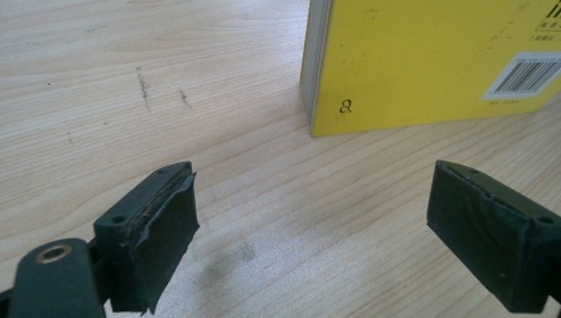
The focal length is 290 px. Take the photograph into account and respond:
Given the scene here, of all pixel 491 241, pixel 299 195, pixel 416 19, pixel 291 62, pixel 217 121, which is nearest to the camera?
pixel 491 241

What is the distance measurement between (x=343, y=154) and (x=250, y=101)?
0.064m

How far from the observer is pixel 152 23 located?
213mm

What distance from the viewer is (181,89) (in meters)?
0.177

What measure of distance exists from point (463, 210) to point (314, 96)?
86 mm

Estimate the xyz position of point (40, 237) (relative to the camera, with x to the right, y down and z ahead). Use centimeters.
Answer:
(-10.7, 3.5, 12.7)

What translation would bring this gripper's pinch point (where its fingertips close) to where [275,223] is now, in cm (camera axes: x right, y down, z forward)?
(-1.2, 2.2, 2.1)

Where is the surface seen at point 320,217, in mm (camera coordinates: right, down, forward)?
(19, 28, 137)

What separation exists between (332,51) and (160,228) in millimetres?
96

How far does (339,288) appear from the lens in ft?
0.397

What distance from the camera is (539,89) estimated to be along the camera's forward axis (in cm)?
16.5

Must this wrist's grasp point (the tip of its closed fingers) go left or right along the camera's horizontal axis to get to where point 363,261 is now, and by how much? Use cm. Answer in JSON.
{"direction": "right", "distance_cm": 2.7}

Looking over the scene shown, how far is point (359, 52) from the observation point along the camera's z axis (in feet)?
0.407

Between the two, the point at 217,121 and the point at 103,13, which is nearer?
the point at 217,121

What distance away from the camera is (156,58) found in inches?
7.53

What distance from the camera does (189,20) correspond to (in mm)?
216

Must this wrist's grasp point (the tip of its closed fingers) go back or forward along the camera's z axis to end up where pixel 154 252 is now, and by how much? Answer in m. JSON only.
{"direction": "back", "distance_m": 0.046}

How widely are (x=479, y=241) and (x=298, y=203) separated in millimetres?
79

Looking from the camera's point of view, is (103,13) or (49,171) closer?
(49,171)

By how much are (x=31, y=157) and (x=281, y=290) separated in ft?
0.472

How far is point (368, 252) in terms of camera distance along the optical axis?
0.130 m

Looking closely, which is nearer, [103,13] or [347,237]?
[347,237]

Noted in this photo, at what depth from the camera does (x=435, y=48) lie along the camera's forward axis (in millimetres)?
130

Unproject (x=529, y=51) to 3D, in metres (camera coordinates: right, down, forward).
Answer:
(0.123, -0.053, 0.140)

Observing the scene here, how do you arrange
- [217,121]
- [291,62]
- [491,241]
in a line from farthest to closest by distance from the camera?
[291,62], [217,121], [491,241]

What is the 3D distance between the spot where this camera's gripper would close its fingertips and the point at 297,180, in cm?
3.3

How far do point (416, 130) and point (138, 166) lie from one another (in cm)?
15.6
